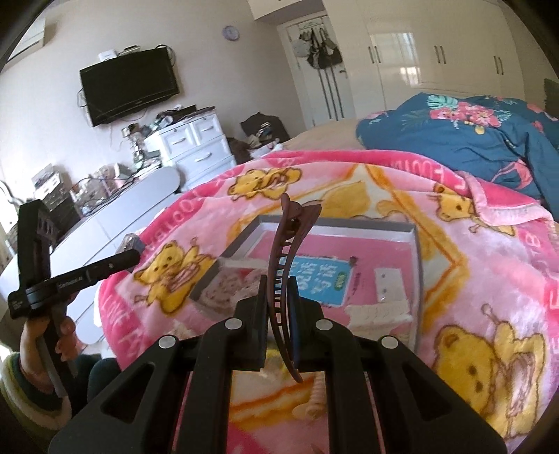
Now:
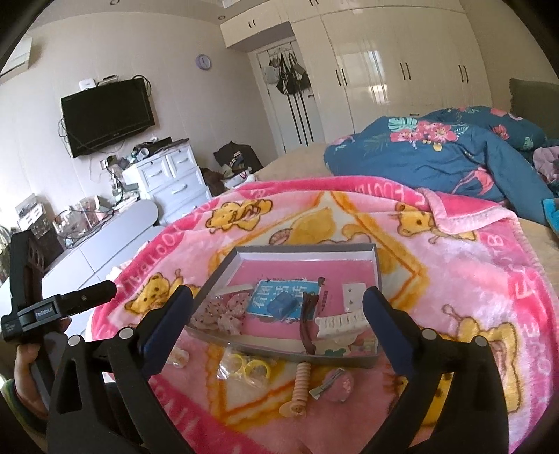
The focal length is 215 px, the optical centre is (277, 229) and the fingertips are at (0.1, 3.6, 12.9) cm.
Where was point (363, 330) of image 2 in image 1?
[398, 325]
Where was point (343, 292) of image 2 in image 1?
[376, 278]
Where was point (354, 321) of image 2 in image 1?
[392, 314]
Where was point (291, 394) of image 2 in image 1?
[308, 395]
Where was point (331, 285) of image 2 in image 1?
[363, 267]
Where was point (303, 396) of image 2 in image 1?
[321, 399]
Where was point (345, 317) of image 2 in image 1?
[381, 307]
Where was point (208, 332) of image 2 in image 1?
[218, 311]
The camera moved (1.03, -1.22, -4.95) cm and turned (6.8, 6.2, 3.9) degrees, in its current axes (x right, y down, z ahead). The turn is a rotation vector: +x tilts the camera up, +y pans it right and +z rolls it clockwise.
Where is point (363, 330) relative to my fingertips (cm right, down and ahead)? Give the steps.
Match in image 1: (398, 325)
Lens distortion: too large to triangulate
Estimated depth ≈ 25.9 cm
Right of the camera ≈ 11.9 cm
Down from the camera ≈ 14.0 cm
From the fingertips = (right, down, depth) − fingertips = (11.9, 14.0, 25.9) − (0.1, 3.6, 12.9) = (11.8, 10.4, 13.0) cm
Between the fingers? no
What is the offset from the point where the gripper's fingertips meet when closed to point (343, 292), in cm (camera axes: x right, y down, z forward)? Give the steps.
Match in image 1: (376, 278)
Lens distortion: too large to triangulate
Estimated depth ≈ 32.7 cm
Right of the camera ≈ 10.7 cm
Down from the camera ≈ 10.3 cm
From the fingertips = (right, down, depth) − fingertips = (10.7, 10.3, 32.7) − (0.1, 3.6, 12.9) = (10.6, 6.7, 19.8) cm
Between the fingers? no
